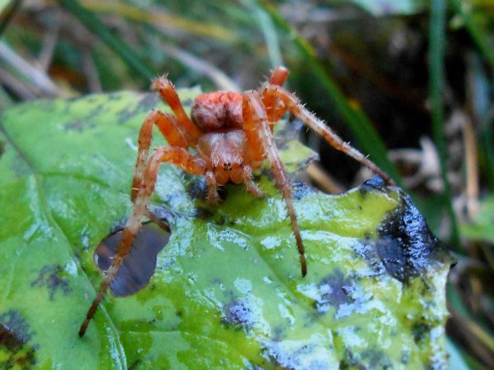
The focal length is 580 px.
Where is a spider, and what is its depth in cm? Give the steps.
Pixel: (219, 150)
Edge pixels: (79, 333), (304, 106)
Size in pixels = sqrt((304 - 79)**2 + (333 - 106)**2) = 320 px
Real size ~ 2.7 cm
Depth = focal length * real size / size in pixels = 580 * 2.7 / 320 = 4.9 cm
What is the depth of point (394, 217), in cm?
4.1
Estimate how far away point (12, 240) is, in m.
0.04
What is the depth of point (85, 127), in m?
0.05
